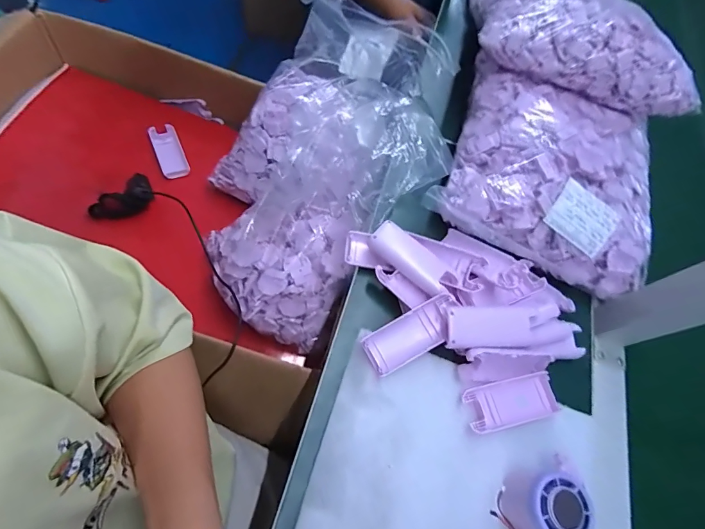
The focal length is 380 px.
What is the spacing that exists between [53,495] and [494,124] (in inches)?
20.85

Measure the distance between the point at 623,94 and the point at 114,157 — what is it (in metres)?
0.765

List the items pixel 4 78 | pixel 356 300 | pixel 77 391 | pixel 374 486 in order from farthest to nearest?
pixel 4 78
pixel 356 300
pixel 374 486
pixel 77 391

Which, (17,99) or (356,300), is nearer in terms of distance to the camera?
(356,300)

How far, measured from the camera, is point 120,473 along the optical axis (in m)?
0.249

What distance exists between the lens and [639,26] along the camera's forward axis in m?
0.483

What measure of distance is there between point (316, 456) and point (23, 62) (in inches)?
30.37

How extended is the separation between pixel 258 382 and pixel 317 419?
0.140m

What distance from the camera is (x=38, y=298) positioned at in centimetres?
19.5

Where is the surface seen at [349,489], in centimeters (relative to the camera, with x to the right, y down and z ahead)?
(-0.3, 20.5, 35.0)

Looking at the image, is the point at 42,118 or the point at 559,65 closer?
the point at 559,65

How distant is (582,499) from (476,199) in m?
0.301

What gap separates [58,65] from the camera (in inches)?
26.16

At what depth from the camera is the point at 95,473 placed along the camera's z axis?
0.739ft

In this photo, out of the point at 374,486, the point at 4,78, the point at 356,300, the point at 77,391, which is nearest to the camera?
the point at 77,391

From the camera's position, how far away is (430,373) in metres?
0.402

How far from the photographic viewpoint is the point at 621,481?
390 millimetres

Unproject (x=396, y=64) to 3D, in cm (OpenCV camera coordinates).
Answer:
(6.6, -30.3, 58.1)

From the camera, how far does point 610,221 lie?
43.4cm

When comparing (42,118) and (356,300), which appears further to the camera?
(42,118)

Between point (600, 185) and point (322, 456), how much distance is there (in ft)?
1.427

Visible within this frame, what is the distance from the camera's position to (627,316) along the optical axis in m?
0.421

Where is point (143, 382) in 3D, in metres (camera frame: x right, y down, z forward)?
(-0.159, 0.089, 0.291)
